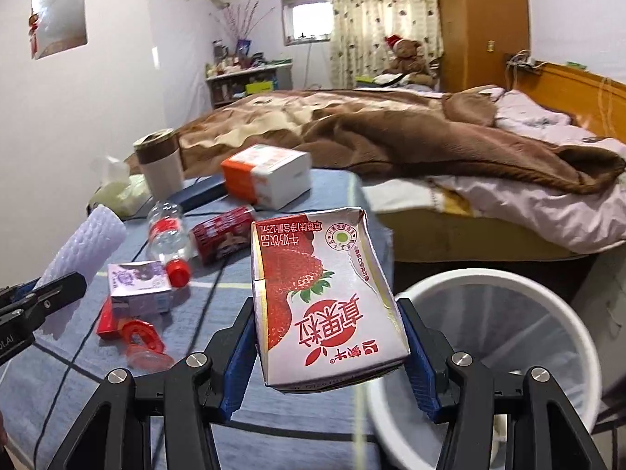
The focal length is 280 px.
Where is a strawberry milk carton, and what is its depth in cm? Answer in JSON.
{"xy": [326, 297], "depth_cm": 10.0}
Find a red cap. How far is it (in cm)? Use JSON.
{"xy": [178, 274], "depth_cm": 28.5}
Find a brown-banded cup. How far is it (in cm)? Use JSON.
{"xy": [160, 164], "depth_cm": 44.8}
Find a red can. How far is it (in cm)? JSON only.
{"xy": [222, 235], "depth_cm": 32.8}
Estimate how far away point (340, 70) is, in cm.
234.2
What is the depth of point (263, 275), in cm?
10.7
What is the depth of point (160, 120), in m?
1.704
